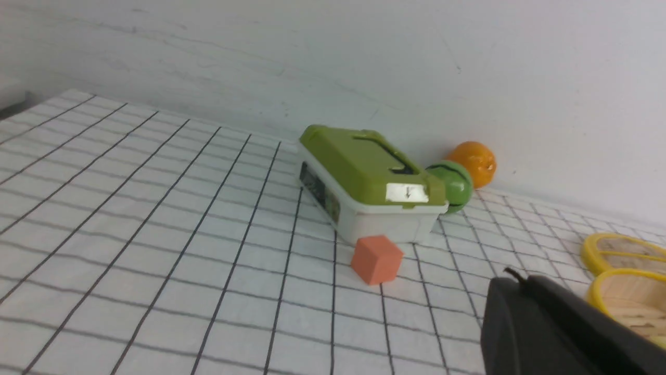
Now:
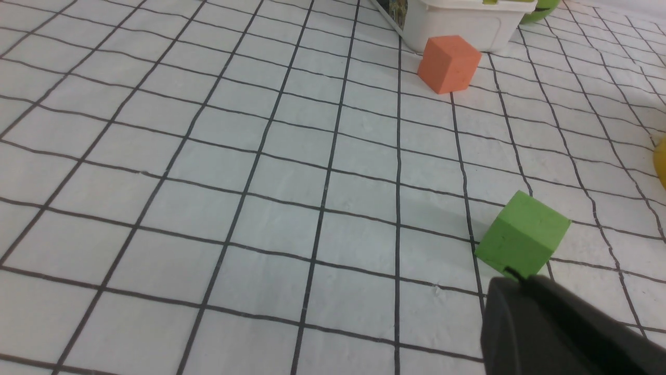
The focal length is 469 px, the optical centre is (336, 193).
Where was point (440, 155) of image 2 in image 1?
[371, 349]
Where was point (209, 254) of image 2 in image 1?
out of view
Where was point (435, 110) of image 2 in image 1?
[367, 302]
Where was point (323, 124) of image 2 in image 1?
[263, 321]
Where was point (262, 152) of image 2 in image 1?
[202, 356]
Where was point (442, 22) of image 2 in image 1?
[369, 222]
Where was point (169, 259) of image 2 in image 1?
out of view
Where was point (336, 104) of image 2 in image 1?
[275, 300]
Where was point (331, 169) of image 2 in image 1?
[267, 369]
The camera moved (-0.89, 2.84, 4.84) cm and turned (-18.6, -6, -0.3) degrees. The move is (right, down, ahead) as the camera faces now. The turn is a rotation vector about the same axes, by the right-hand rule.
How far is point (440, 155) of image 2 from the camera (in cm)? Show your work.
In image 1: (371, 349)
Lens distortion: small
Corrected for the turn = (371, 349) rotated by (18.6, 6, 0.3) degrees = (418, 192)
Shift in y = 192 - 155 = 37 px
Pixels from centre = 192 - 193 = -1 px
Depth = (focal length * move down - pixels from centre * move ahead) / shift = (469 * 2.84 - (-1) * 4.84) / 37 = (1331.96 - (-4.84)) / 37 = 1336.8 / 37 = 36.1 cm
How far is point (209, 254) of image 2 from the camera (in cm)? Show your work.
In image 1: out of view, so can't triangulate
Depth by eye: about 24.6 cm
